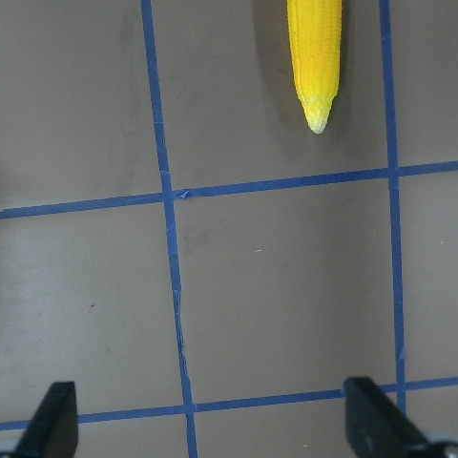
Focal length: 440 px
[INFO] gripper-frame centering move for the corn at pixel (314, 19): right 0.11 metres, up 0.22 metres
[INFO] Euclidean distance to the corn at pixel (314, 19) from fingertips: 0.36 metres
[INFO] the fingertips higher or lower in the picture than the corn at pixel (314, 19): lower
